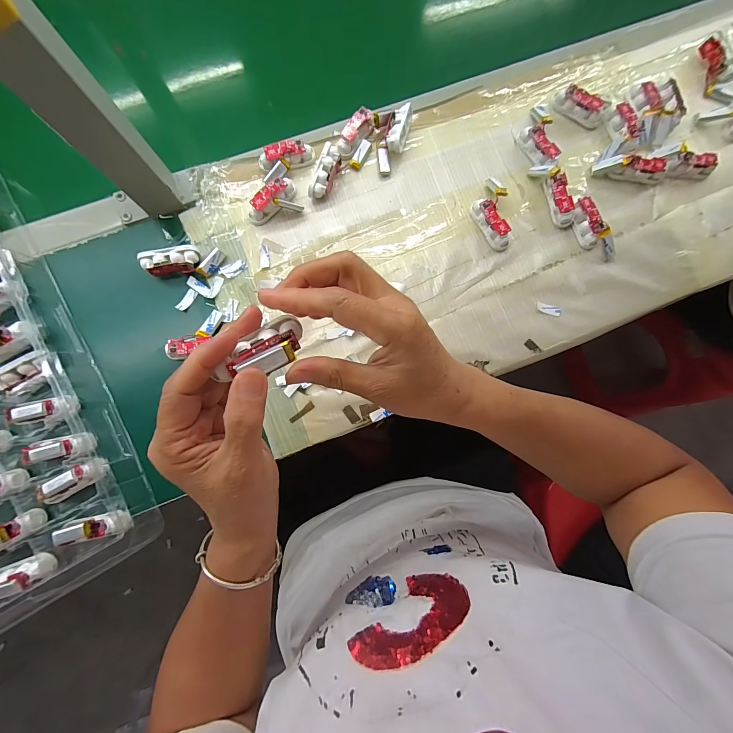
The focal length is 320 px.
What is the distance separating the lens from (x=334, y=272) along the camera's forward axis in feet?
0.65

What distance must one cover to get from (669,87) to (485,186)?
0.25 metres

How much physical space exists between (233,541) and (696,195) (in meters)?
0.60

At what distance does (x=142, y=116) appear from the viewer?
1.912ft

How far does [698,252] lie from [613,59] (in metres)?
0.27

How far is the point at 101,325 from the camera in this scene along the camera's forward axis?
0.35 metres

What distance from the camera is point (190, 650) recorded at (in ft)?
0.80

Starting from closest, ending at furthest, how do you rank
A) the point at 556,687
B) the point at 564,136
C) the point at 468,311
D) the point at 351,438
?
the point at 556,687
the point at 468,311
the point at 564,136
the point at 351,438

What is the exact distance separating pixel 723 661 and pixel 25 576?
0.50 m

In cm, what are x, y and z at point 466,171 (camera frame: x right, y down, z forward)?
(11.7, -23.0, 38.3)

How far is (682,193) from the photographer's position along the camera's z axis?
0.38m

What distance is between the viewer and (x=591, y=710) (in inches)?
6.31

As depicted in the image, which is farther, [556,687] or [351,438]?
[351,438]

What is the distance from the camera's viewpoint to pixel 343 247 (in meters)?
0.37

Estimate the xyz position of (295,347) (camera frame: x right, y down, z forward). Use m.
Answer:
(-0.044, -0.012, 0.204)

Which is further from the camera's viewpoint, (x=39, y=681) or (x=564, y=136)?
(x=39, y=681)

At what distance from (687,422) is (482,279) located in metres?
1.25

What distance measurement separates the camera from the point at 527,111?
0.39m

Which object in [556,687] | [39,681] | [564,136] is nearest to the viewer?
[556,687]

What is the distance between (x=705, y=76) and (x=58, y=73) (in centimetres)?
67.0

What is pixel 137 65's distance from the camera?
0.54m

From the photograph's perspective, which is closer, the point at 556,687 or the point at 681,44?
the point at 556,687

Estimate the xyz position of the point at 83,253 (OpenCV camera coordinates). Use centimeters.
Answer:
(-31.5, -12.5, 36.1)
